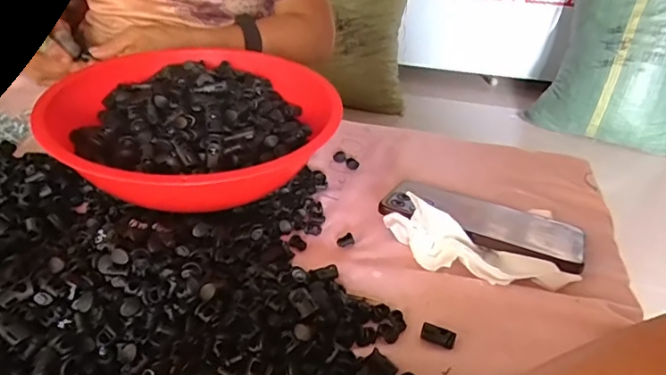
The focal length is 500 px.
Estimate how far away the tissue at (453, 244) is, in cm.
37.0
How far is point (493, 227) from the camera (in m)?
0.410
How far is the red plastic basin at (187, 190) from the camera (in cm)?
45.0
